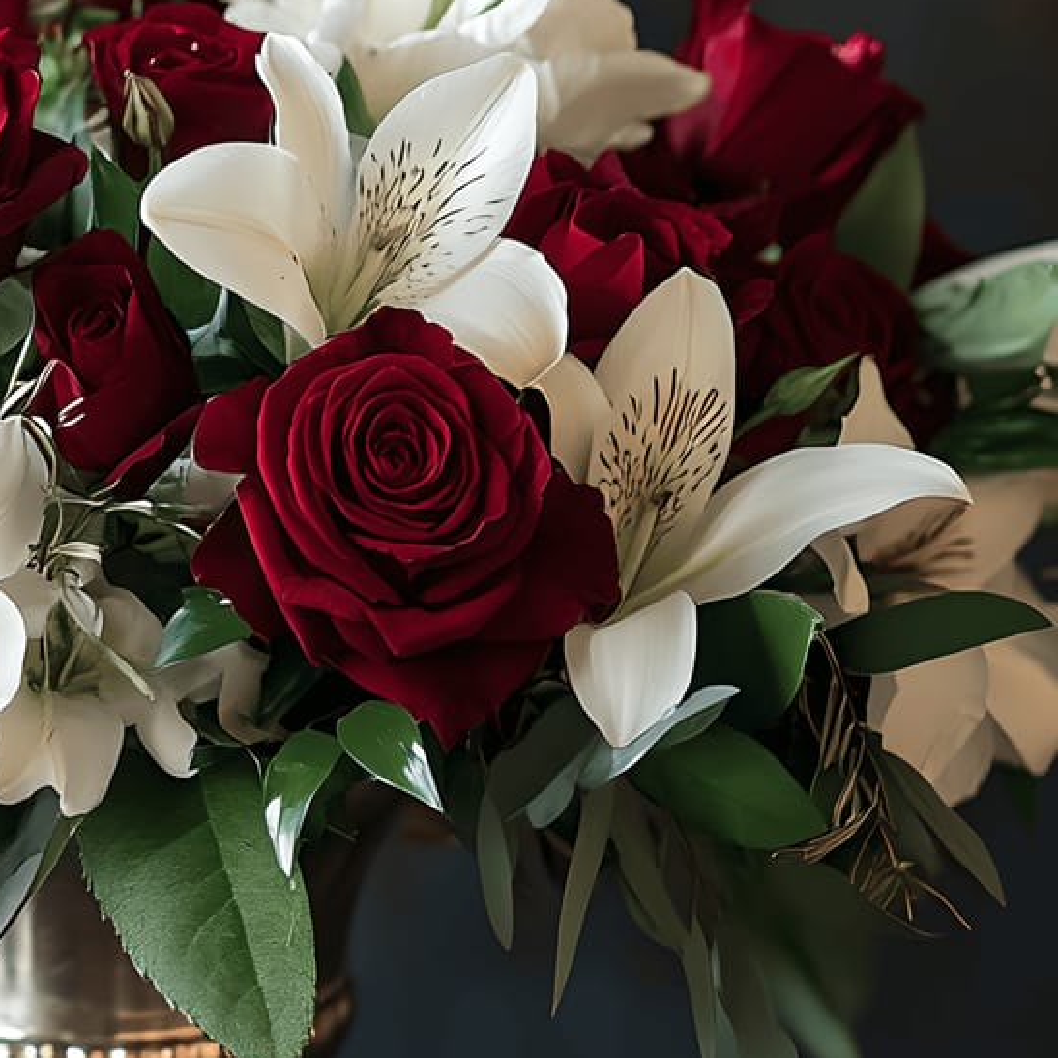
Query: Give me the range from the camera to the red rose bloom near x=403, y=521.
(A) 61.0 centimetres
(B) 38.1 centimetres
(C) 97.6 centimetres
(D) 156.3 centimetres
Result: C
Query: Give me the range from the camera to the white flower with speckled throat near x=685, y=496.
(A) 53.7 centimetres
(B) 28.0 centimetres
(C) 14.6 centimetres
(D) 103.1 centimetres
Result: D
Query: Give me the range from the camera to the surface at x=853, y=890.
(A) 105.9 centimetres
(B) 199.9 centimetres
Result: A
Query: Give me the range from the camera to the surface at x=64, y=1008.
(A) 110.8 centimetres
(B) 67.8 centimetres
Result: A
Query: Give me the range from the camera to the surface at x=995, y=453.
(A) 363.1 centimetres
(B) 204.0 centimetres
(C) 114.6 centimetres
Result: C
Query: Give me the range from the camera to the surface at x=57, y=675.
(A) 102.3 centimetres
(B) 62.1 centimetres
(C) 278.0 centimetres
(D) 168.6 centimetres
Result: A
